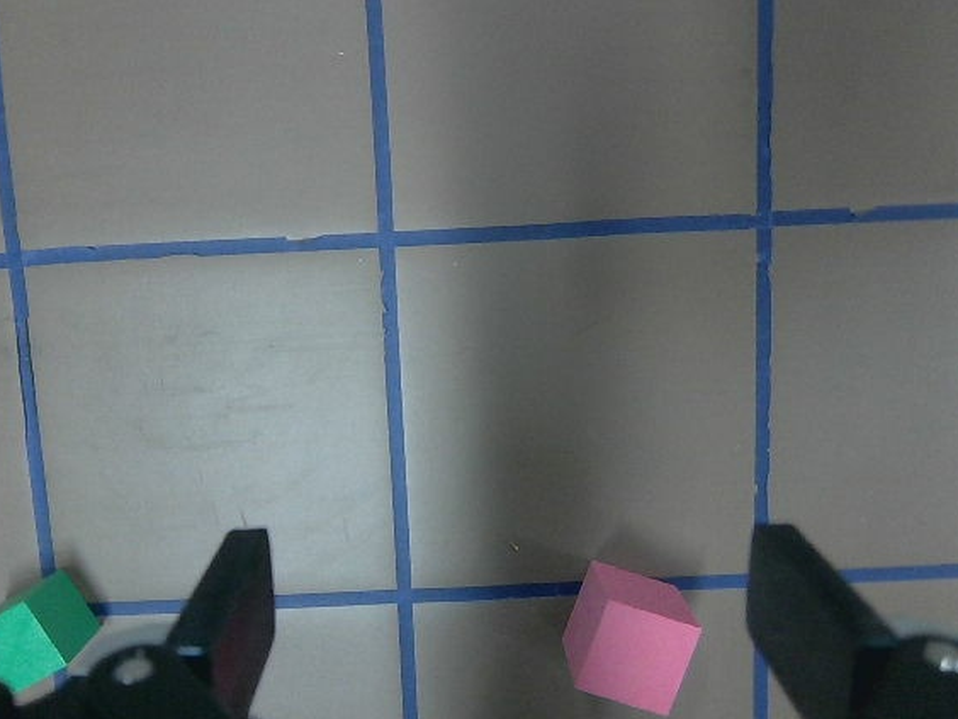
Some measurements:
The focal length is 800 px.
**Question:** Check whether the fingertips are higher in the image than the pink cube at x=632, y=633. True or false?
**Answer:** true

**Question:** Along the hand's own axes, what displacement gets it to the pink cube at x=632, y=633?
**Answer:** right by 8.9 cm, down by 19.0 cm and forward by 27.9 cm

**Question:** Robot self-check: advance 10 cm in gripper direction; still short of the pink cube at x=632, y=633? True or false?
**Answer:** true

